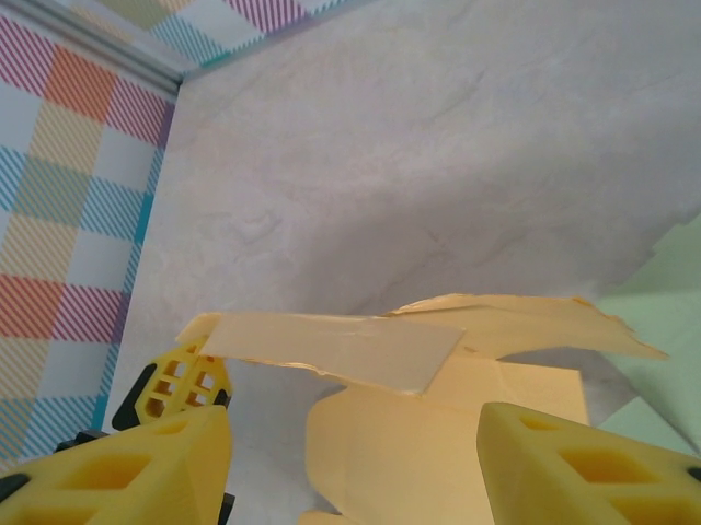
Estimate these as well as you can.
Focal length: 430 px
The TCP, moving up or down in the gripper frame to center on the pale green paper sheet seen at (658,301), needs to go 5.3 cm down.
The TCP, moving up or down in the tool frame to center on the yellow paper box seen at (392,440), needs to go 19.3 cm down.
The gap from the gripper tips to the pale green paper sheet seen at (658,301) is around 23.0 cm.
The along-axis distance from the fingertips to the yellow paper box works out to 16.7 cm.
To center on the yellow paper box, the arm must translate right.
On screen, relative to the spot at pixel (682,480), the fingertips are higher.
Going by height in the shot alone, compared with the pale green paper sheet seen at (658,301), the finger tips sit lower.
